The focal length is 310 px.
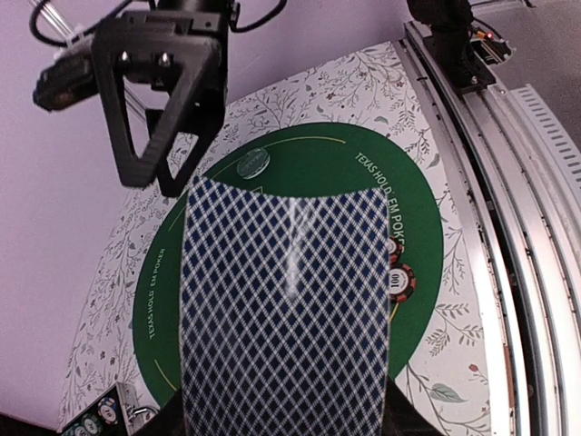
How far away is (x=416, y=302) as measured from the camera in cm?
26.6

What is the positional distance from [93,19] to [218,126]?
0.689 meters

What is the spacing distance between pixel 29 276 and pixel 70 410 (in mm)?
272

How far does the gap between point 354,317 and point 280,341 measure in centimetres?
1.9

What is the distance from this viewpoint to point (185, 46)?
124 millimetres

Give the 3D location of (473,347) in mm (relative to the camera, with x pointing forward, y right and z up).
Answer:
(217, 160, -115)

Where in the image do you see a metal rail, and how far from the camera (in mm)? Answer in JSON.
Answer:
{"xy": [508, 227], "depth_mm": 256}

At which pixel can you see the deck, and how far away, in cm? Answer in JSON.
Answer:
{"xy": [286, 309], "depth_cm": 7.1}

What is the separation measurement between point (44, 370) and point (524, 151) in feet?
2.822

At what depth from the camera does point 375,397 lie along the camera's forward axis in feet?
0.201

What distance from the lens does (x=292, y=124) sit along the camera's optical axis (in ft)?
1.748

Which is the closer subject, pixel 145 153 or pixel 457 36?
pixel 145 153

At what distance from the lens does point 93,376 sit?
422 mm

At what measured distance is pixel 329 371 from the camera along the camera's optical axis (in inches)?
2.56

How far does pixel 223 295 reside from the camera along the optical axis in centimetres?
7.1

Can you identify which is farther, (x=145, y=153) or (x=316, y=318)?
(x=145, y=153)

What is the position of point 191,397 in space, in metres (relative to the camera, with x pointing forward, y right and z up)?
(0.060, -0.022, -0.042)

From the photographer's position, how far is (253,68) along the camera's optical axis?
704mm

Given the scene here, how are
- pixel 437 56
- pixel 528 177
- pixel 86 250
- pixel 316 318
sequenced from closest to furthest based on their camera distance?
pixel 316 318 → pixel 528 177 → pixel 437 56 → pixel 86 250
